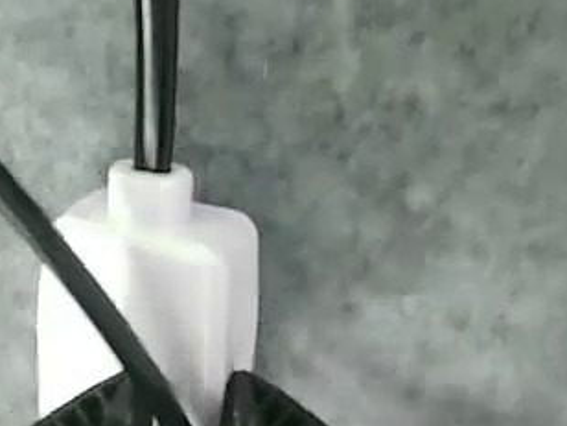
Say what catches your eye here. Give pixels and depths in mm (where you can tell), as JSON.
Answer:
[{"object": "white socket block", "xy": [144, 321], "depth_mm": 119}, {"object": "table", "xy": [514, 98], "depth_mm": 125}, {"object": "thin black cord", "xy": [26, 220]}]

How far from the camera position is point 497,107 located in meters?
0.125

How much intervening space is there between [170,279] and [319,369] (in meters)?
0.037

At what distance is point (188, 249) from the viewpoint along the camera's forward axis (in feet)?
0.382

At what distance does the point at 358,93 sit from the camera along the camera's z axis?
0.124 meters

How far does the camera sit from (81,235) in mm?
117

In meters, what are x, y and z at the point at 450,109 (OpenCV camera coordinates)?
(0.024, -0.015, 0.125)

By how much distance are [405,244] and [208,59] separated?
0.137 feet

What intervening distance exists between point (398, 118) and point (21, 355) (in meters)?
0.077

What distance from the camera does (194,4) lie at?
119 mm

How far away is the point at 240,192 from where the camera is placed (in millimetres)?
129

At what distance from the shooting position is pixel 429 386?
14.3cm

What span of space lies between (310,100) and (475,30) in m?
0.025

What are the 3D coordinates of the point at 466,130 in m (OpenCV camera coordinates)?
(0.027, -0.012, 0.126)

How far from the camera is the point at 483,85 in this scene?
124 millimetres
